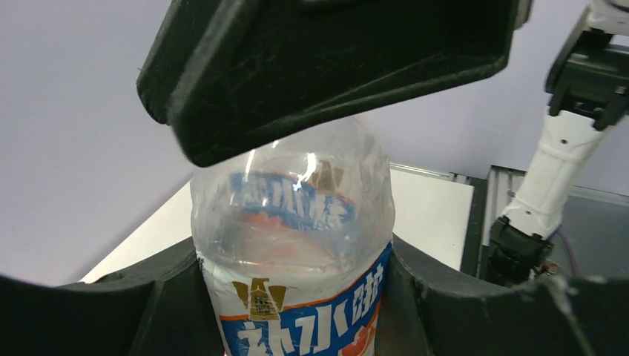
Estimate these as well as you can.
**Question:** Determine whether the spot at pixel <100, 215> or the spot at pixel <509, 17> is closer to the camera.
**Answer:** It looks like the spot at pixel <509, 17> is nearer.

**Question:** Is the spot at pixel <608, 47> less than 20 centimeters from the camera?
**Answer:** no

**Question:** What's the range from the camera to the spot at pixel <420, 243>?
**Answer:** It's roughly 65.6 centimeters from the lens.

